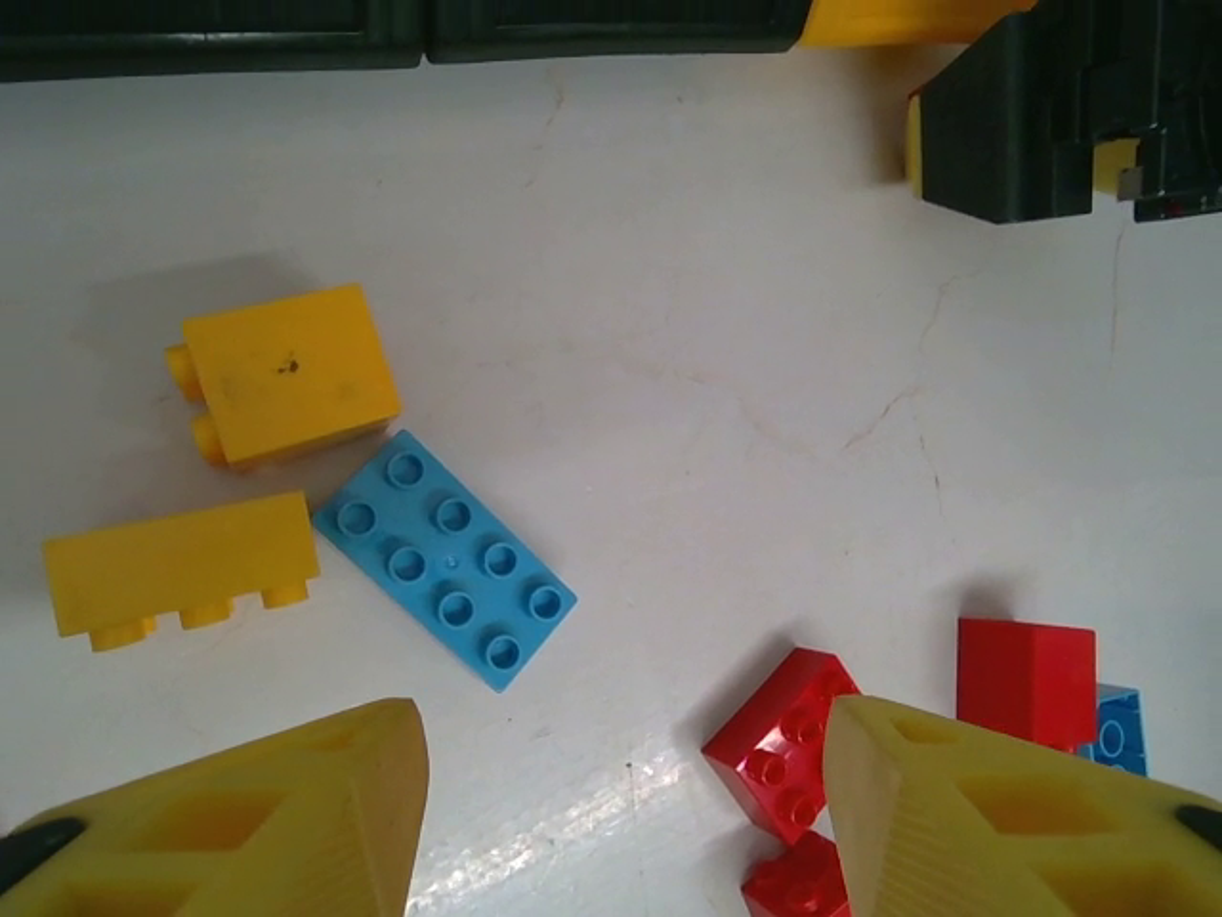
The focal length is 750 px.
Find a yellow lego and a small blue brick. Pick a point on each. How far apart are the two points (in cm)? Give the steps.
Yellow lego: pixel (291, 373), depth ≈ 16.3 cm
Small blue brick: pixel (405, 520), depth ≈ 18.1 cm
Gap across the image ≈ 3.9 cm
Depth gap = 18.1 - 16.3 = 1.8 cm
Straight-line distance = sqrt(gap across the image^2 + depth gap^2) = sqrt(3.9^2 + 1.8^2) = 4.3 cm
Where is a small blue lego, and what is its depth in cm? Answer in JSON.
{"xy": [1117, 746], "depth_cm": 27.3}
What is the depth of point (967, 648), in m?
0.272
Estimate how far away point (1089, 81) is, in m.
0.208
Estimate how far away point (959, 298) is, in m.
0.296
